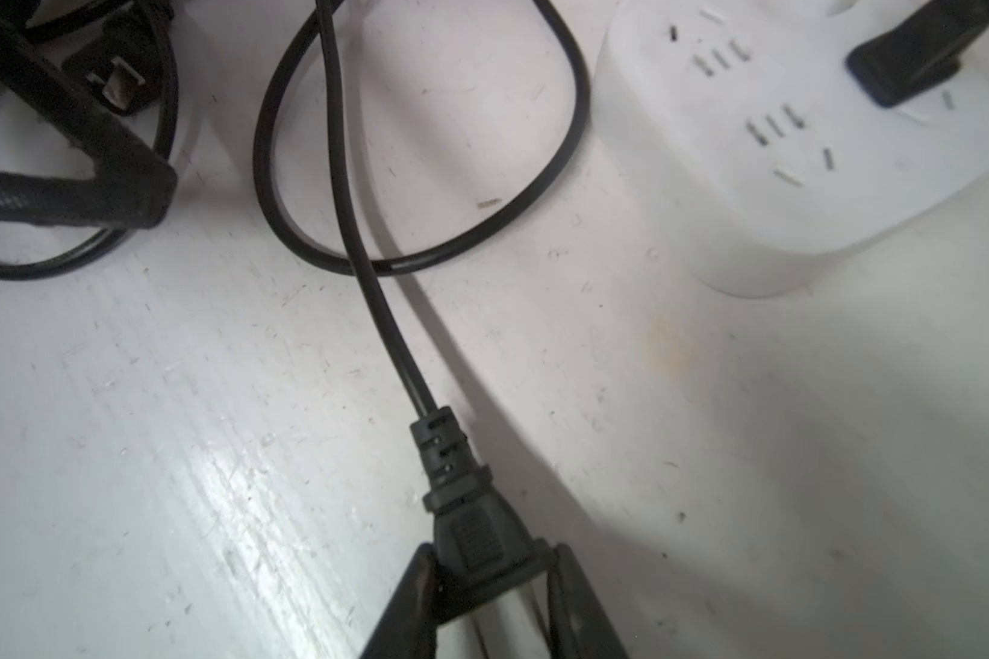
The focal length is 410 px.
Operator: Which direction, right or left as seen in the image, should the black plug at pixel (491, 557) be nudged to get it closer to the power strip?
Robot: right
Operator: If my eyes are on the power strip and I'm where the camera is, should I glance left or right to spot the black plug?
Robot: left
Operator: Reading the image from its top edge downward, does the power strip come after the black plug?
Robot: no
